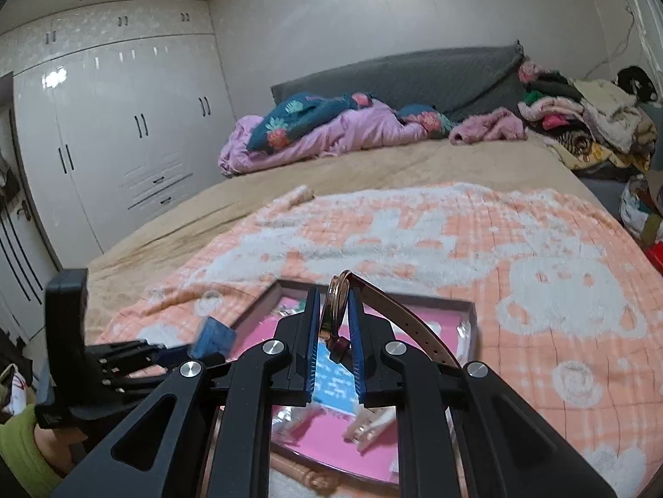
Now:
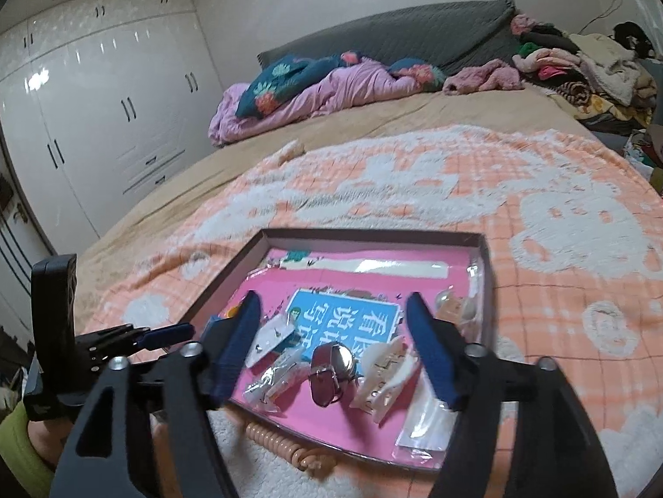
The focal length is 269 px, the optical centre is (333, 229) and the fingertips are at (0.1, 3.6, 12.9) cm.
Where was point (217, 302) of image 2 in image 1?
[235, 342]
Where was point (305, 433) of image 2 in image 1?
[316, 458]
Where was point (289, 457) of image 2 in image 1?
[302, 478]
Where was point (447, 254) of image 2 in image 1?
[441, 316]
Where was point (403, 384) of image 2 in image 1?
[387, 424]
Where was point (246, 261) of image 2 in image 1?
[261, 308]
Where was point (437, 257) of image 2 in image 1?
[432, 318]
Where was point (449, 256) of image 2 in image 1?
[443, 318]
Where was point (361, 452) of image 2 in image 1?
[362, 474]
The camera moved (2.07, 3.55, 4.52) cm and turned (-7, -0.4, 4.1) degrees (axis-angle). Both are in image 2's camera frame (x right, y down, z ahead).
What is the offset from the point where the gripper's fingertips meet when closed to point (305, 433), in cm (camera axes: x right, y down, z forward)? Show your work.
Match in image 1: (316, 458)
Lens distortion: too large to triangulate
Depth ≈ 16.9 cm
Right of the camera ≈ -2.2 cm
Down from the camera ≈ 16.4 cm
Offset = (right, down, depth) - fingertips = (-2.2, 16.4, 16.9) - (0.1, 3.6, 12.9) = (-2.3, 12.8, 4.0) cm
If I closed now, would that point be between the fingertips? no
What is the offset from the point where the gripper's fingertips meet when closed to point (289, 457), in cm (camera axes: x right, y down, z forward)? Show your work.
Match in image 1: (302, 478)
Lens distortion: too large to triangulate
Depth ≈ 14.2 cm
Right of the camera ≈ -3.2 cm
Down from the camera ≈ 16.8 cm
Offset = (right, down, depth) - fingertips = (-3.2, 16.8, 14.2) - (0.1, 3.6, 12.9) = (-3.3, 13.2, 1.3) cm
If I closed now, would that point be between the fingertips? no
